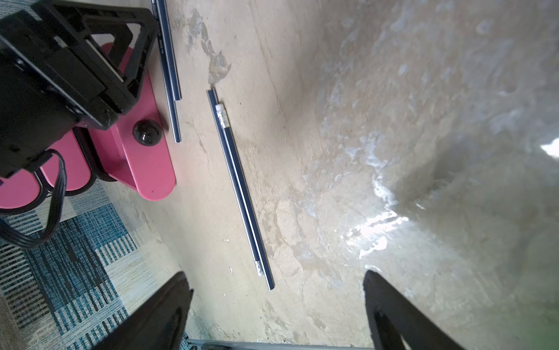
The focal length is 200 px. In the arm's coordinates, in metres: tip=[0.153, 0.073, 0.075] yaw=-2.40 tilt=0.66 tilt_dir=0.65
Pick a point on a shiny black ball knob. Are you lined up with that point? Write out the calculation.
Shiny black ball knob: at (148, 133)
Where the gripper would land if lowered straight down: (334, 217)
Offset right in the image ~ -0.223 m
Offset up in the image ~ 0.032 m
Image right, in the arm's axes = (cos(yaw), sin(yaw)) = (cos(-2.40), sin(-2.40)) = (-0.737, -0.675)
Image up, in the arm's axes = (-sin(yaw), cos(yaw)) = (0.675, -0.737)
Move = offset right * image right + offset up * image up = -0.223 * (-0.737, -0.675) + 0.032 * (0.675, -0.737) = (0.186, 0.127) m
Target = tip + move = (0.153, 0.073) + (0.186, 0.127) = (0.339, 0.200) m
Length of the move = sqrt(0.186**2 + 0.127**2) = 0.225 m
Lined up (within 0.02 m)? 0.225 >= 0.02, so no
